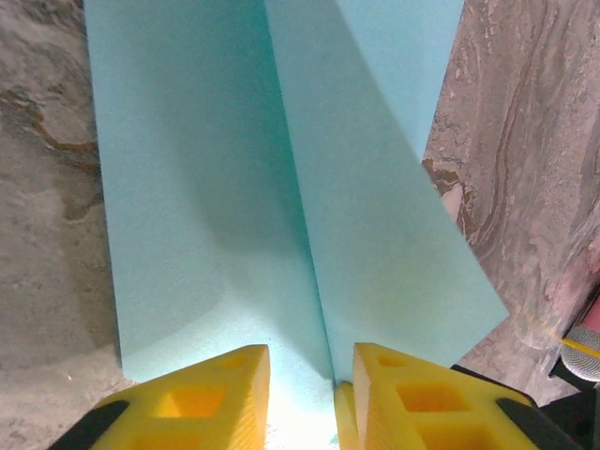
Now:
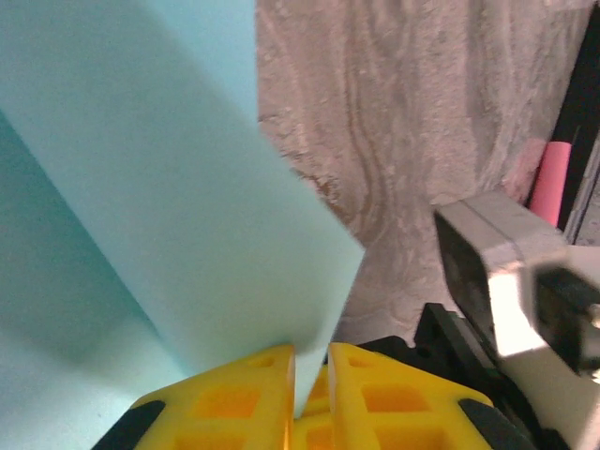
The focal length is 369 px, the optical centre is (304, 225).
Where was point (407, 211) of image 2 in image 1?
[511, 241]
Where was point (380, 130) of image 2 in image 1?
[516, 162]
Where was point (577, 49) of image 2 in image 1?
out of view
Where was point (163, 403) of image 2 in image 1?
on the gripper
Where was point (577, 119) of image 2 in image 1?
out of view
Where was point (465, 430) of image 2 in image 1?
on the gripper
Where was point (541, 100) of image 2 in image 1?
out of view
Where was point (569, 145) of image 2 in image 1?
out of view
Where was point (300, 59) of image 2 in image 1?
[487, 88]
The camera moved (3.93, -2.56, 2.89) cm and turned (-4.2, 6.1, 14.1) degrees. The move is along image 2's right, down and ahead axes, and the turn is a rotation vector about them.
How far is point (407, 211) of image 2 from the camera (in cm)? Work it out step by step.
Same point in image 1: (511, 241)
Lens distortion: small
Corrected for the turn = (511, 241) rotated by (4.2, -6.1, -14.1) degrees = (458, 170)
Parallax in x = 458 − 407 = 51 px
Pixels from centre = 458 − 304 = 154 px
Depth = (focal length × move right − pixels from centre × move ahead) / parallax = (369 × 3.93 − 154 × 2.89) / 51 = (1450.17 − 445.06) / 51 = 1005.11 / 51 = 19.7 cm
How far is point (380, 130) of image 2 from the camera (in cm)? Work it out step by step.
Same point in image 1: (516, 162)
Lens distortion: small
Corrected for the turn = (516, 162) rotated by (4.2, -6.1, -14.1) degrees = (447, 94)
Parallax in x = 447 − 380 = 67 px
Pixels from centre = 447 − 304 = 143 px
Depth = (focal length × move right − pixels from centre × move ahead) / parallax = (369 × 3.93 − 143 × 2.89) / 67 = (1450.17 − 413.27) / 67 = 1036.9 / 67 = 15.5 cm
